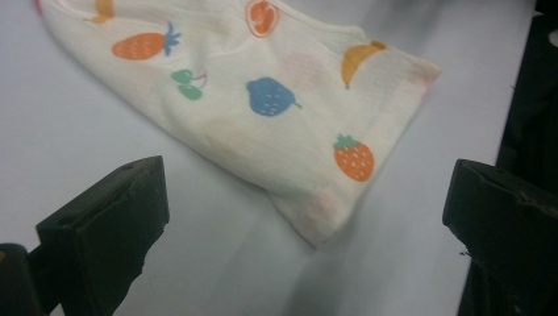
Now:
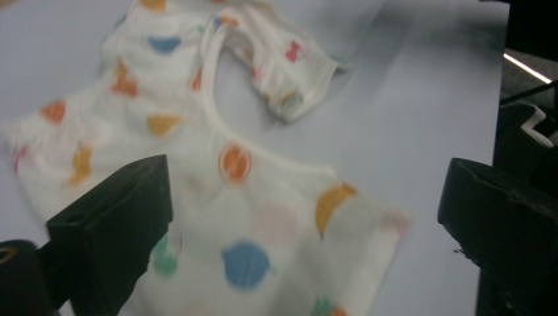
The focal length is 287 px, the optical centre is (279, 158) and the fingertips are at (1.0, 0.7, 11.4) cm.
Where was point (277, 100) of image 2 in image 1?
out of view
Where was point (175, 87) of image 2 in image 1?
out of view
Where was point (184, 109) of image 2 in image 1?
out of view
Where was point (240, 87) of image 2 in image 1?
out of view
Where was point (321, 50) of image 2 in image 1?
out of view
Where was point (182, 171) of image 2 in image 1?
[207, 14]
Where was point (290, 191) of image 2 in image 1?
[317, 45]
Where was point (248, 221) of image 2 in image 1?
[273, 66]
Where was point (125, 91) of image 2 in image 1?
out of view
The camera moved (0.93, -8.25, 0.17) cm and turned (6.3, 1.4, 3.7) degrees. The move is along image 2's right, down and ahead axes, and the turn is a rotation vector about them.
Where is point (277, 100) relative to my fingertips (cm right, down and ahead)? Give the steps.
Same point in image 1: out of view, so can't triangulate
Depth ≈ 25.3 cm
Right of the camera = (x − centre x) × depth ÷ focal length = (277 − 279) × 25.3 ÷ 287 = -0.2 cm
Down from the camera = (y − centre y) × depth ÷ focal length = (100 − 158) × 25.3 ÷ 287 = -5.1 cm
Offset = (right, down, depth) − fingertips = (-0.2, -5.1, 25.3) − (1.0, 0.7, 11.4) = (-1.2, -5.8, 13.9) cm
Would closing now pinch that exact spot? no
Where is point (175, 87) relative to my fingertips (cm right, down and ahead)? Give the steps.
Same point in image 1: out of view, so can't triangulate
Depth ≈ 24.4 cm
Right of the camera = (x − centre x) × depth ÷ focal length = (175 − 279) × 24.4 ÷ 287 = -8.8 cm
Down from the camera = (y − centre y) × depth ÷ focal length = (87 − 158) × 24.4 ÷ 287 = -6.0 cm
Offset = (right, down, depth) − fingertips = (-8.8, -6.0, 24.4) − (1.0, 0.7, 11.4) = (-9.8, -6.7, 13.0) cm
Would closing now pinch that exact spot? no
